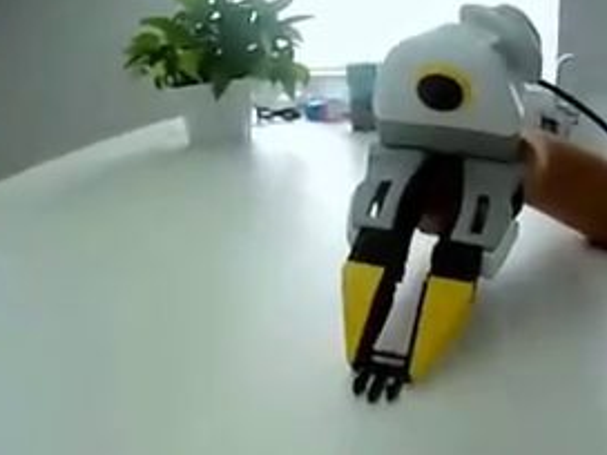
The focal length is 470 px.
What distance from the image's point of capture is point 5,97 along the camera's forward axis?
2.443m

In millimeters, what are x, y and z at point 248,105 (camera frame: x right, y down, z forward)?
(-113, -254, 949)

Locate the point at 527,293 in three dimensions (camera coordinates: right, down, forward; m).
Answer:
(0.144, 0.037, 0.281)

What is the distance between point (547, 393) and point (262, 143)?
76.3 centimetres

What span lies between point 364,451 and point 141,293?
0.661 ft

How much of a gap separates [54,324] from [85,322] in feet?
0.081

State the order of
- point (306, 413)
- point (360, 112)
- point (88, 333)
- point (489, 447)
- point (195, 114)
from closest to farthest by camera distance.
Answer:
1. point (489, 447)
2. point (306, 413)
3. point (88, 333)
4. point (195, 114)
5. point (360, 112)

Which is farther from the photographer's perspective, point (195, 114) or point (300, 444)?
point (195, 114)

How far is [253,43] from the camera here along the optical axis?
86.8 centimetres

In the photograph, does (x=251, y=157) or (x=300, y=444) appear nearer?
(x=300, y=444)

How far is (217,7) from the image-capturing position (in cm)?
85.6

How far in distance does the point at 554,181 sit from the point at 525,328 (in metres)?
0.140

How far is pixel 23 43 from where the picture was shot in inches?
91.54

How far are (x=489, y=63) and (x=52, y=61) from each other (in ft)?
9.182

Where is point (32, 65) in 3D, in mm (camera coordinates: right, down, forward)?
(-1573, -1068, 2367)

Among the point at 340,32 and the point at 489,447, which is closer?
the point at 489,447

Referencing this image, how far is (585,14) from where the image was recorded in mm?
1850

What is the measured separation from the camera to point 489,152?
23.8 centimetres

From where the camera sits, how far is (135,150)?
1.012 m

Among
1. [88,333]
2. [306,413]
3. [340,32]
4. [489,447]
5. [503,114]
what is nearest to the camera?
[489,447]

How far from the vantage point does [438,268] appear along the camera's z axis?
21.5 cm

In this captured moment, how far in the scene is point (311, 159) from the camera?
0.710 meters

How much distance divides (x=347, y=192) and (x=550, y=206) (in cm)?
22.9
